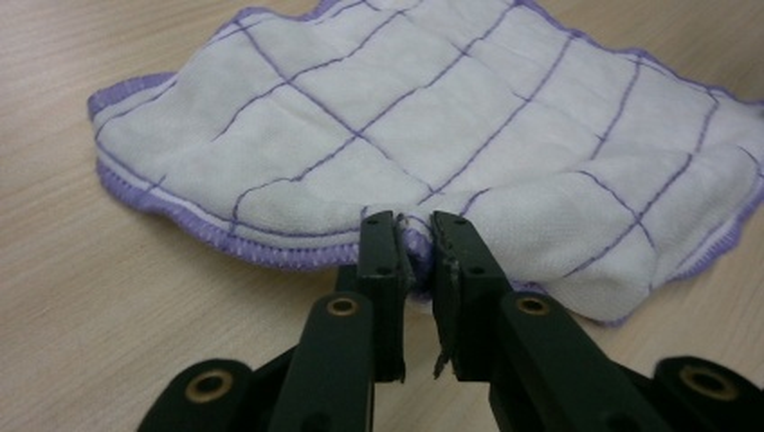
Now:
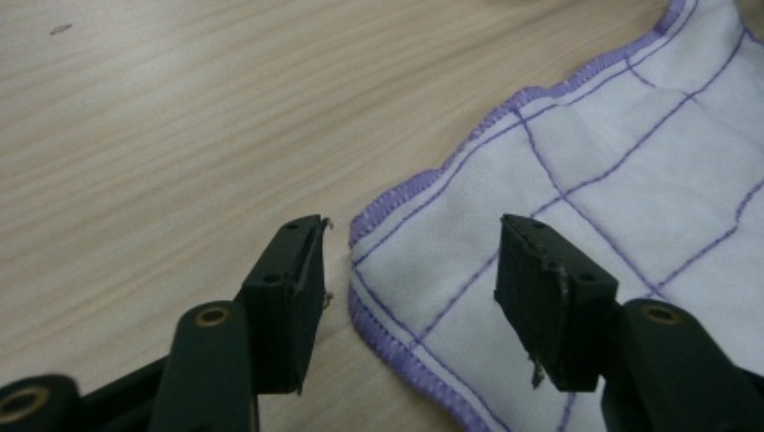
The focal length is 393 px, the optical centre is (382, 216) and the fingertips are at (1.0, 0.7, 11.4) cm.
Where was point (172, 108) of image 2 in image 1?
out of view
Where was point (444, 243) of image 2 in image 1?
[179, 118]
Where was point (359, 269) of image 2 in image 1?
[99, 139]
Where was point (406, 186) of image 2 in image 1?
[141, 79]
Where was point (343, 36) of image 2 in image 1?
out of view
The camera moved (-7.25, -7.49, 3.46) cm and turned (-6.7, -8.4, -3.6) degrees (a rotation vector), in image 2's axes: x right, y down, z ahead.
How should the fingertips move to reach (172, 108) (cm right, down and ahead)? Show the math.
Match in image 1: out of view, so can't triangulate
Depth ≈ 14.9 cm
Right of the camera = (x - centre x) * depth / focal length = (172 - 382) * 14.9 / 393 = -8.0 cm
Down from the camera = (y - centre y) * depth / focal length = (108 - 216) * 14.9 / 393 = -4.1 cm
From the fingertips = (right, down, depth) - fingertips = (-8.0, -4.1, 14.9) - (1.0, 0.7, 11.4) = (-9.0, -4.8, 3.5) cm
Between the fingers? no
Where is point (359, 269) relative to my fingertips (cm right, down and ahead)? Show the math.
Match in image 1: (99, 139)
Lens distortion: small
Without the rotation = (99, 139) rotated by (6.7, 8.4, 3.6) degrees = (178, 84)
Disparity in y = 84 - 269 = -185 px
Pixels from centre = 84 - 216 = -132 px
Depth = (focal length * move down - pixels from centre * move ahead) / disparity = (393 * (-7.49) - (-132) * 3.46) / (-185) = (-2943.57 - (-456.72)) / (-185) = -2486.85 / (-185) = 13.4 cm
Right of the camera = (x - centre x) * depth / focal length = (359 - 382) * 13.4 / 393 = -0.8 cm
Down from the camera = (y - centre y) * depth / focal length = (269 - 216) * 13.4 / 393 = 1.8 cm
From the fingertips = (right, down, depth) - fingertips = (-0.8, 1.8, 13.4) - (1.0, 0.7, 11.4) = (-1.8, 1.1, 2.0) cm
Between the fingers? no
